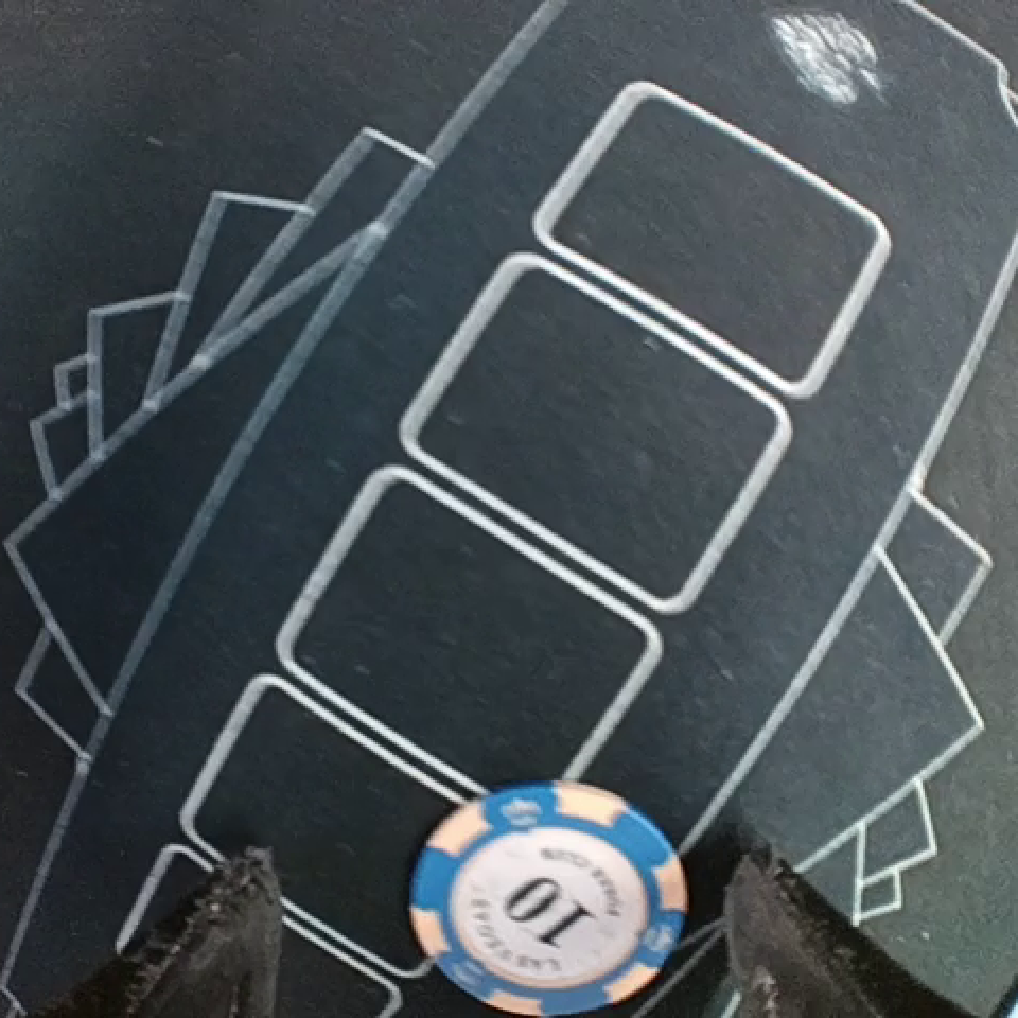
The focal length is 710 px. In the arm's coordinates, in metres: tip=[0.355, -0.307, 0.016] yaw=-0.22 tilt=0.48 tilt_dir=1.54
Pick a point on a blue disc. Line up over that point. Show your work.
Blue disc: pixel (550, 896)
Where the gripper would land: (504, 890)
Error right in the image ≈ 0.006 m
Error up in the image ≈ -0.001 m
Image right, in the arm's axes = (cos(yaw), sin(yaw)) = (cos(-0.22), sin(-0.22)) = (0.976, -0.218)
Image up, in the arm's axes = (-sin(yaw), cos(yaw)) = (0.218, 0.976)
Move = error right · image right + error up · image up = 0.006 · (0.976, -0.218) + (-0.001) · (0.218, 0.976) = (0.006, -0.002) m
Goal = tip + move = (0.355, -0.307) + (0.006, -0.002) = (0.361, -0.309) m
Distance to move = √(0.006² + (-0.002)²) = 0.006 m
Lined up before the move (within 0.02 m)? 0.006 < 0.02, so yes
